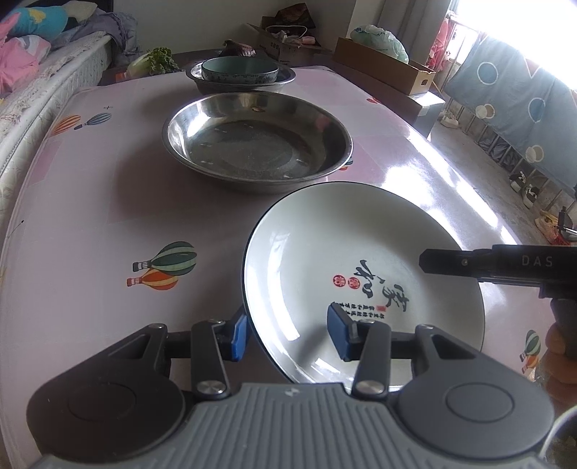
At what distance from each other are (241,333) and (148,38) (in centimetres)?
189.7

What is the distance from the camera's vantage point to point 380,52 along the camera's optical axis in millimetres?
787

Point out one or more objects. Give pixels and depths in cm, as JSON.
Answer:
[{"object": "pink table", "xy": [90, 202], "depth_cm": 20.1}, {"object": "steel basin", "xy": [256, 141], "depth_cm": 28.7}, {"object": "white plate", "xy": [361, 274], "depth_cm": 19.3}]

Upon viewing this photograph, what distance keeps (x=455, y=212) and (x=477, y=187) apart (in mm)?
1433

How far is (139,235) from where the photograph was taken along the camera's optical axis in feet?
0.630

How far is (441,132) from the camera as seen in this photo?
170.6 cm

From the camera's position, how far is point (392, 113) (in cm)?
43.6

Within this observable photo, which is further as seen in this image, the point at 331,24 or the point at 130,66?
the point at 331,24

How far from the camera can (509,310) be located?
0.213 meters

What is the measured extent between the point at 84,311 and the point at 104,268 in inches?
1.49

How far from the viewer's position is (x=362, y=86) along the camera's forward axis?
3.051ft

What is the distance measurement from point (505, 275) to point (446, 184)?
0.769 ft

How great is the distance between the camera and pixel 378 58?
31.84 inches

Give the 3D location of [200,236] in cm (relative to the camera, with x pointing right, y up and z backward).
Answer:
(-7.0, 0.7, -20.2)

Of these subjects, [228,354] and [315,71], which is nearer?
[228,354]

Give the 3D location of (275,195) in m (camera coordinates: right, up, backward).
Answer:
(-0.013, 0.046, -0.241)

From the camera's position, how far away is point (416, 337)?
0.283ft

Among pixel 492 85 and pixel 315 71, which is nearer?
pixel 315 71
